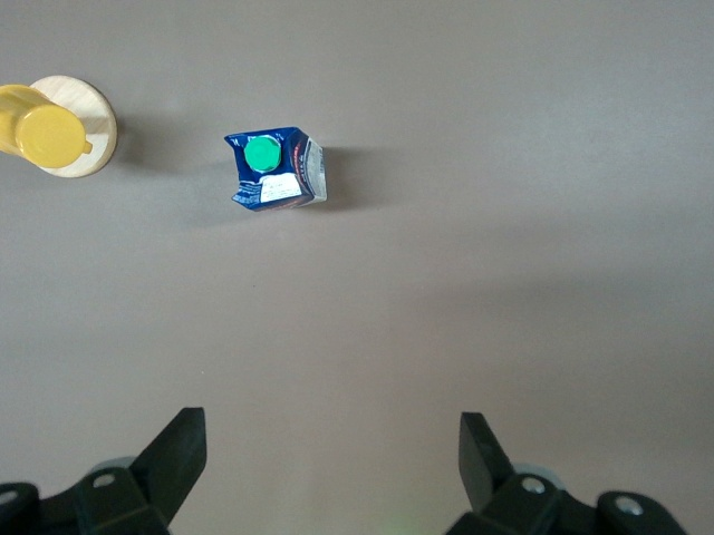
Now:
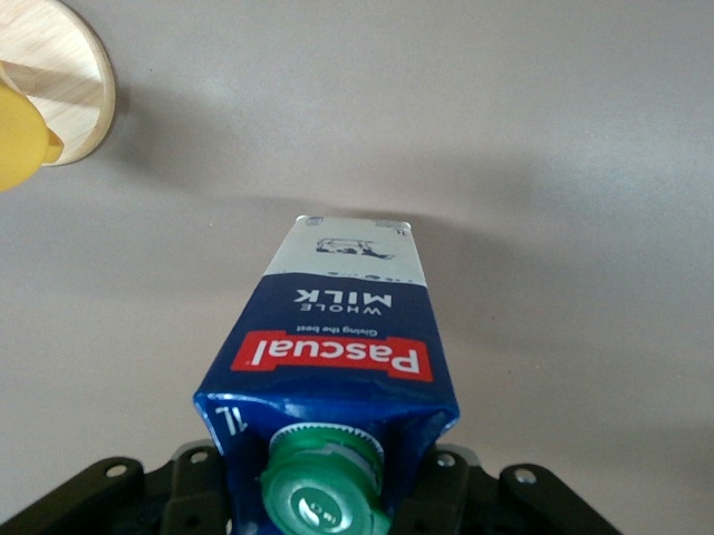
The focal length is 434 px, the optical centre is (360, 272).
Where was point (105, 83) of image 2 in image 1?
[109, 117]
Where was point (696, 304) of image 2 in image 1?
[509, 171]
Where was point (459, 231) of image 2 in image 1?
[340, 158]
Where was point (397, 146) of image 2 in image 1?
[288, 115]
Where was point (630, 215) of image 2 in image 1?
[444, 123]
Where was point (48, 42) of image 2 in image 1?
[75, 101]
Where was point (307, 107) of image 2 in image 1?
[229, 104]
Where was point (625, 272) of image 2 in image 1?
[454, 160]
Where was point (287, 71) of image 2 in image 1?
[213, 86]
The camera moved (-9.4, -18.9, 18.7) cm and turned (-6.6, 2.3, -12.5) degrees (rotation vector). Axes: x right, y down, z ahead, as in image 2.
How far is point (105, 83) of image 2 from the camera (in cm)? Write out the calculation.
Same point in image 1: (109, 117)
Lens distortion: small
With the camera's turn undone = (109, 117) rotated by (6.6, -2.3, 12.5) degrees = (119, -5)
Shift in y = -5 − 83 = -88 px
Pixels from centre = -5 − 272 = -277 px
Depth = (focal length × move down − pixels from centre × move ahead) ÷ shift = (434 × (-18.9) − (-277) × 18.7) ÷ (-88) = (-8202.6 − (-5179.9)) ÷ (-88) = -3022.7 ÷ (-88) = 34.3 cm
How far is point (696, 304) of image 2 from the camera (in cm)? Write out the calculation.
Same point in image 1: (509, 171)
Lens distortion: small
With the camera's turn undone = (509, 171) rotated by (6.6, -2.3, 12.5) degrees = (518, 153)
Shift in x = 518 − 696 = -178 px
Pixels from centre = 518 − 360 = 158 px
Depth = (focal length × move right − pixels from centre × move ahead) ÷ shift = (434 × (-9.4) − 158 × 18.7) ÷ (-178) = (-4079.6 − 2954.6) ÷ (-178) = -7034.2 ÷ (-178) = 39.5 cm
